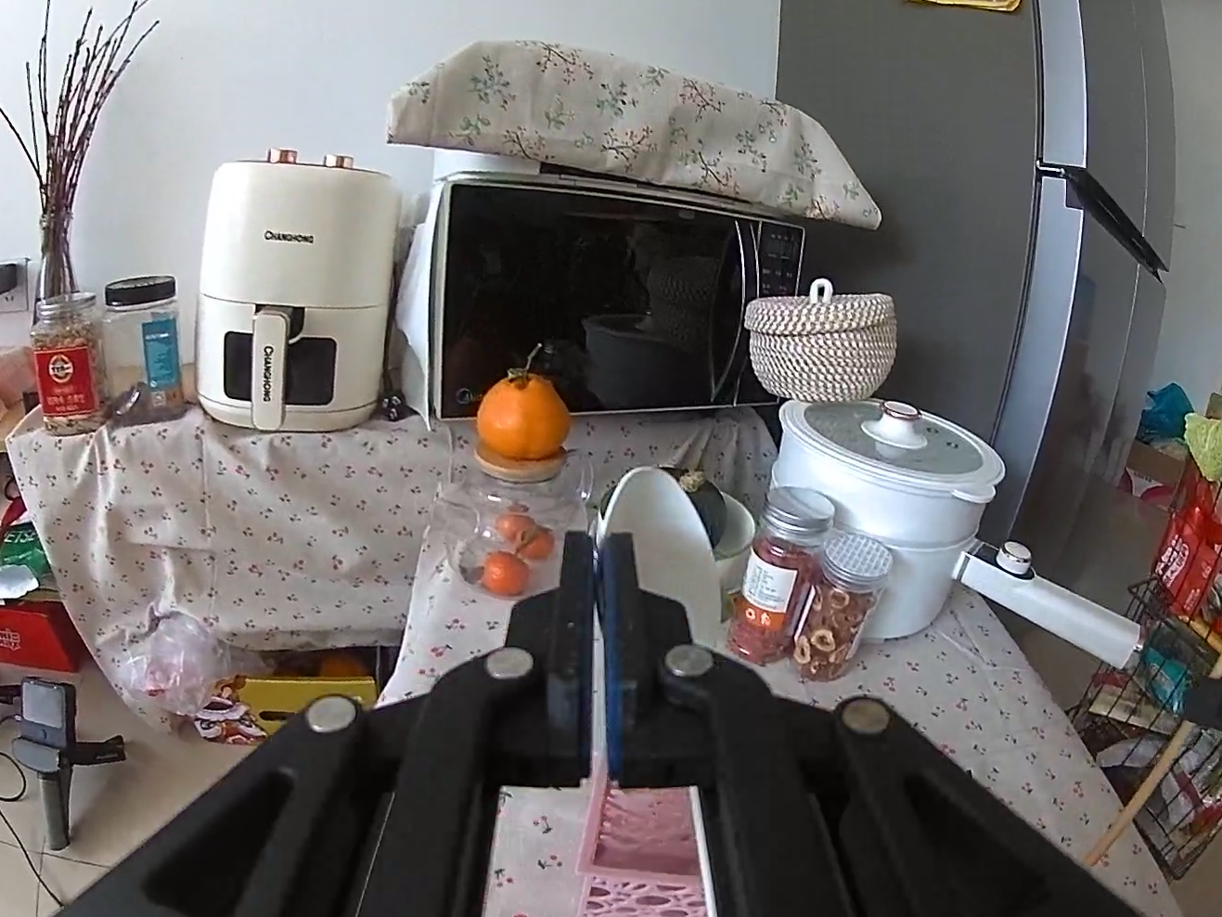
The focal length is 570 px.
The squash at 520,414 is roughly 7.3 cm across.
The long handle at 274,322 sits 47.0 cm from the camera.
